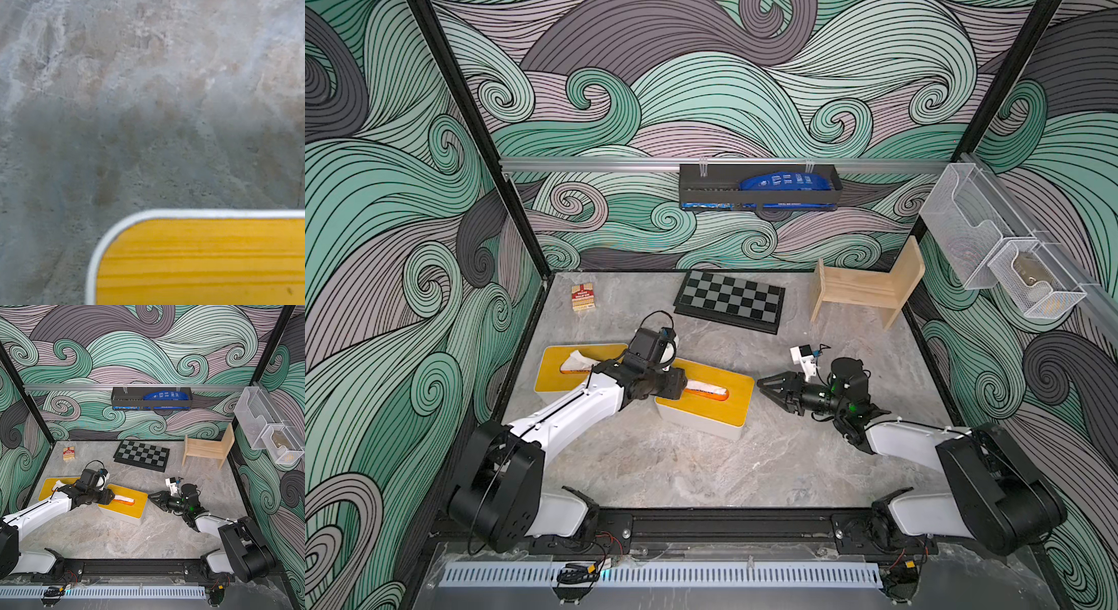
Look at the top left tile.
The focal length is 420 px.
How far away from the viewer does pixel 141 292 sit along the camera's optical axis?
0.259 ft

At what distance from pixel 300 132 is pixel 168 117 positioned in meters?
0.062

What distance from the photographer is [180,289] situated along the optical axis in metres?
0.079

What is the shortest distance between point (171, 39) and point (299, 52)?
6.2 cm

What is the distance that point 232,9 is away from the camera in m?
0.211

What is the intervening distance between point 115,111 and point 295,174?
0.085 metres

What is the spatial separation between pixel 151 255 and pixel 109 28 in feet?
0.461

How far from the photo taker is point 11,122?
0.189 m

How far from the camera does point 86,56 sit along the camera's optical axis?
7.84 inches

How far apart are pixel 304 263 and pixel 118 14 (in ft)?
0.498

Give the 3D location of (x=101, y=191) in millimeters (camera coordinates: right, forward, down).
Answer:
(-20, 183, 17)

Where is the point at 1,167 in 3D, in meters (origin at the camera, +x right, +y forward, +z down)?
(-0.059, 0.184, 0.008)

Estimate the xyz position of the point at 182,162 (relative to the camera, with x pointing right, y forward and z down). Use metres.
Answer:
(0.014, 0.189, 0.005)

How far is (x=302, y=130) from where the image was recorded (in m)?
0.197

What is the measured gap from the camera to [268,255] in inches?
3.22

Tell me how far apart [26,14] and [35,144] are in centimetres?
5.3

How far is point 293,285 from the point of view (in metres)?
0.080

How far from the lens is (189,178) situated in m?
0.187
